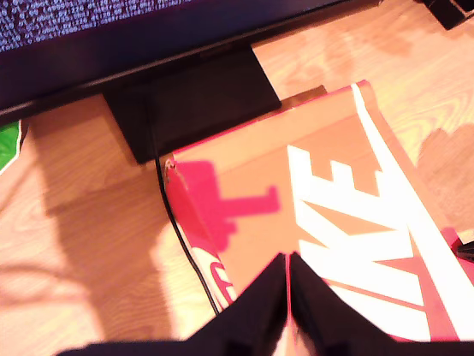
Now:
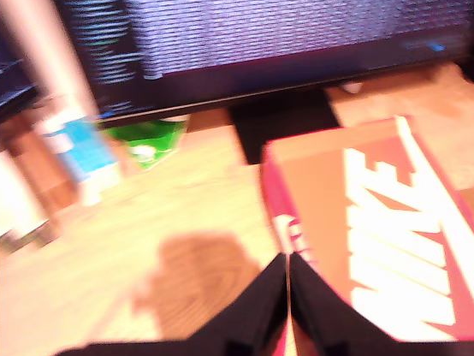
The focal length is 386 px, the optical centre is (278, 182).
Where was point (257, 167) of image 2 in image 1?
[153, 166]
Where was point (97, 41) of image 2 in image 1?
out of view
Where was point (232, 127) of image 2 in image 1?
[105, 101]
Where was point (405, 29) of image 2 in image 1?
out of view
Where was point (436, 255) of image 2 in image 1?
[411, 289]
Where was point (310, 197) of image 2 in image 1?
[242, 239]
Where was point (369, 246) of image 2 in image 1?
hidden
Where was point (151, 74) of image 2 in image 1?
out of view
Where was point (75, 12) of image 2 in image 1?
out of view
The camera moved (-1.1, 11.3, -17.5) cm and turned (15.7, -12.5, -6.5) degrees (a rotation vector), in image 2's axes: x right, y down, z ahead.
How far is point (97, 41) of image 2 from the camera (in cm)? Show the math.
Same point in image 1: out of view, so can't triangulate
Depth by eye ≈ 39.7 cm
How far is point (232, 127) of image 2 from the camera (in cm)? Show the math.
Same point in image 1: (105, 101)
Lens distortion: small
Corrected for the turn = (105, 101) rotated by (-15.7, 12.5, 6.5) degrees = (205, 197)
Parallax in y = 197 - 127 = 70 px
Pixels from centre = 197 - 182 = 15 px
Depth = (focal length × move down - pixels from centre × move ahead) / parallax = (386 × 11.3 - 15 × (-17.5)) / 70 = (4361.8 - (-262.5)) / 70 = 4624.3 / 70 = 66.1 cm
